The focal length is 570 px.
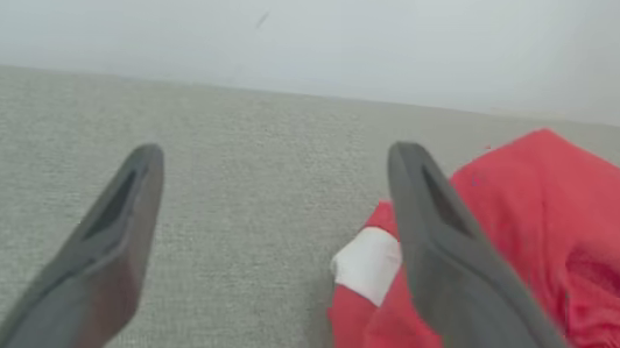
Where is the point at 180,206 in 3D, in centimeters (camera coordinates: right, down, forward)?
(-6.6, 1.7, 28.9)

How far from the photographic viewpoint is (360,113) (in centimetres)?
46.0

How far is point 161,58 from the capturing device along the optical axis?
1.819ft

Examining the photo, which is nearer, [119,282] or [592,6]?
[119,282]

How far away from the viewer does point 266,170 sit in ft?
1.123

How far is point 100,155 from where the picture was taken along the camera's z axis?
0.303m

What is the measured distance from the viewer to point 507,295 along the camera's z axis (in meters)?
0.077

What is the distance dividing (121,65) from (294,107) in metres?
0.213

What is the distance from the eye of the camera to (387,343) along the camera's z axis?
0.628ft

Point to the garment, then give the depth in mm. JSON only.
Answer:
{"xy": [571, 283], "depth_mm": 195}

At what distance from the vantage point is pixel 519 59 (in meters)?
0.691

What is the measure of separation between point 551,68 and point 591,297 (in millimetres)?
582

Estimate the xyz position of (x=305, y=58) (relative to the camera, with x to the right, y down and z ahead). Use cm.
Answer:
(-0.4, -12.4, 60.5)

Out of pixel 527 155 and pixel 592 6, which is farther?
pixel 592 6

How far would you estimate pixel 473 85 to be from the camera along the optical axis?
69.3cm

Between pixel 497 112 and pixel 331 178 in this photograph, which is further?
pixel 497 112

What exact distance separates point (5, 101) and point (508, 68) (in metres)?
0.568

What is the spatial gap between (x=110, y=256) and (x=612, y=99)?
2.703 feet
